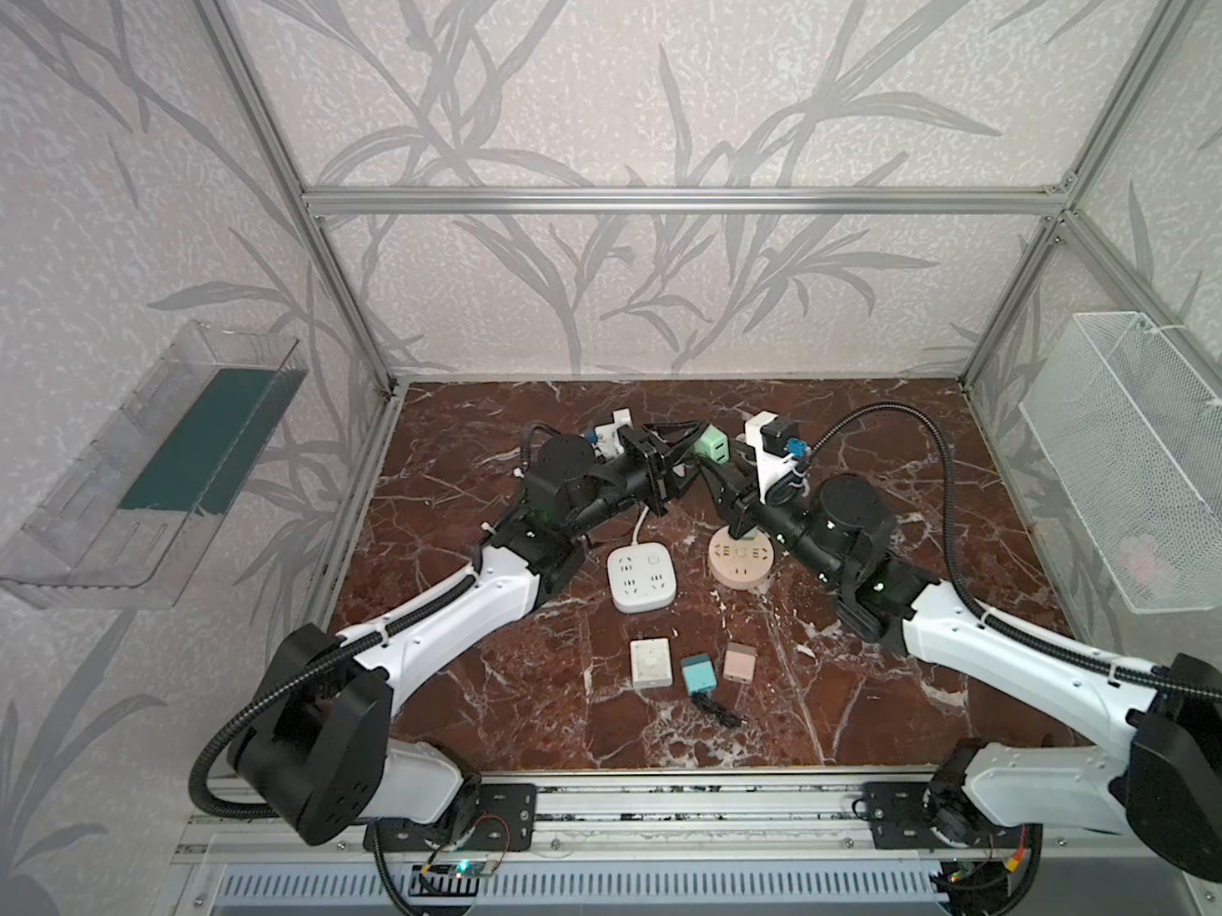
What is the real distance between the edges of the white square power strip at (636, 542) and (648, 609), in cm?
10.4
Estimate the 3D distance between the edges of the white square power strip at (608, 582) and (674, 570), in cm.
10.0
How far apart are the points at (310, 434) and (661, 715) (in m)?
0.73
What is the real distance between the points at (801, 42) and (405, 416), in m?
0.91
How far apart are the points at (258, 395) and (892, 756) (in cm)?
90.4
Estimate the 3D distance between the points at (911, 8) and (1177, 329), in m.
0.54
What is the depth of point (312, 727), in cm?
45.2
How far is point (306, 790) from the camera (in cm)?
42.1
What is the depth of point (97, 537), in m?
0.63
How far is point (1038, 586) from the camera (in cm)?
96.0
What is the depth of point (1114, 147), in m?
0.89
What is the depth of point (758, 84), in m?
0.86
